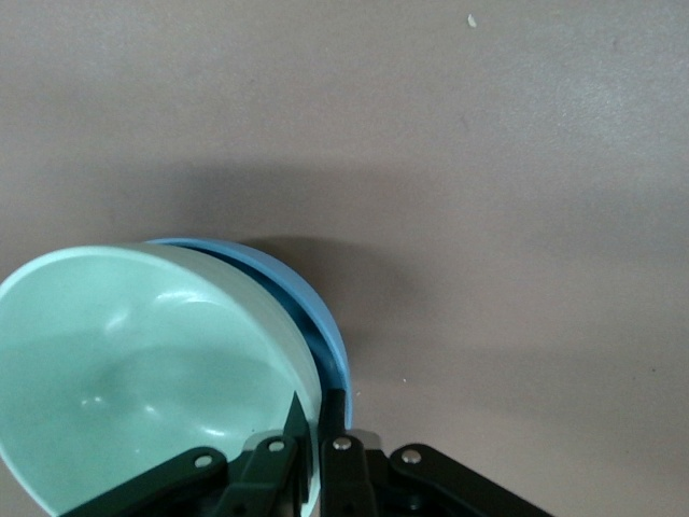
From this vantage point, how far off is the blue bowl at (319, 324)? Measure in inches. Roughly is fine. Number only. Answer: 6
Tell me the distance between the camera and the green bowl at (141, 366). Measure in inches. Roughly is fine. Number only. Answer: 8
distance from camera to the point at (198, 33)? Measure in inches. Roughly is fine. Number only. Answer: 7
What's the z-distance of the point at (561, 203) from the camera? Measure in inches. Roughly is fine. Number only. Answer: 7
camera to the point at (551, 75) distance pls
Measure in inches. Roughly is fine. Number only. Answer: 7
